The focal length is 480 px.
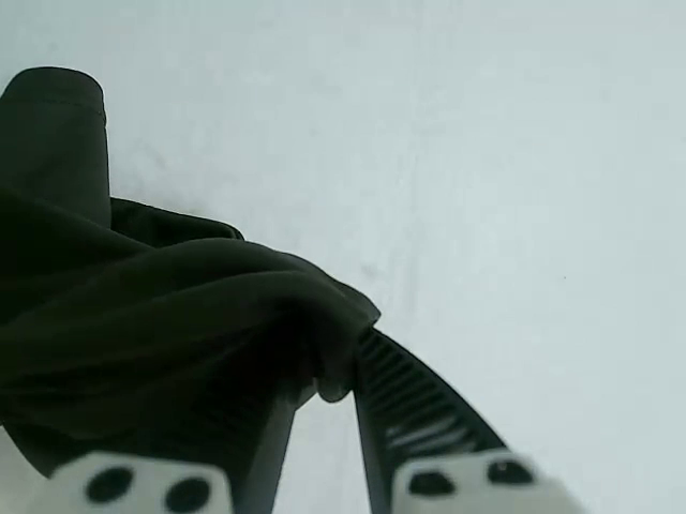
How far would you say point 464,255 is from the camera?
252 millimetres

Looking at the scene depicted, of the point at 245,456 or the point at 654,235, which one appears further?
the point at 654,235

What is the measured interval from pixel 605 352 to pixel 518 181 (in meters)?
0.103

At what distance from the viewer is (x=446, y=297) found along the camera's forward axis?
0.243m

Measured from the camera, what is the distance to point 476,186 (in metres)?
0.264

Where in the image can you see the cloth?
(162, 322)

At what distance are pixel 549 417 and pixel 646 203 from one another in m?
0.145

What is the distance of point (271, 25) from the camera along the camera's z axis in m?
0.256

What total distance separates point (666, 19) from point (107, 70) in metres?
0.360

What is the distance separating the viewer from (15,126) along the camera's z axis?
18.8cm

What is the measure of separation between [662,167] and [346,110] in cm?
20.2

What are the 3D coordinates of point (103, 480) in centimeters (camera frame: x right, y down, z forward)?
(-3.8, 3.3, 7.3)

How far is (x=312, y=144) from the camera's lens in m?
0.245

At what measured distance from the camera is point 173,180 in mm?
222

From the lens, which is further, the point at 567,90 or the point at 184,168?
the point at 567,90

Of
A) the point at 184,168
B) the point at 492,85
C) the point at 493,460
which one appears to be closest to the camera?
the point at 493,460

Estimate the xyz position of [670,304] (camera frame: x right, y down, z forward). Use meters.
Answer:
(0.180, 0.027, 0.277)

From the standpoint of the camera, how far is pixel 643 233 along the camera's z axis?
0.285m
